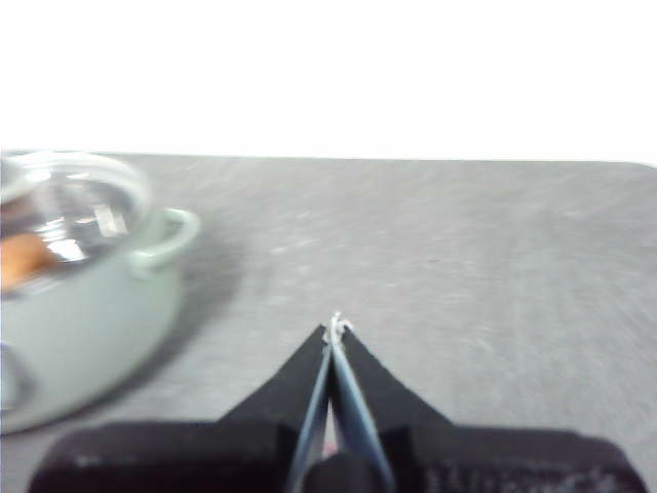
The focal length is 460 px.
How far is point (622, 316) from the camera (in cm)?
44.6
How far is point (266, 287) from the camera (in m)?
0.498
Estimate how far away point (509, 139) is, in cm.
71.8
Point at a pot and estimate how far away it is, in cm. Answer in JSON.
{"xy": [85, 317], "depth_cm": 33.4}
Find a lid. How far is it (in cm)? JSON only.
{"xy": [72, 204], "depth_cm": 44.2}
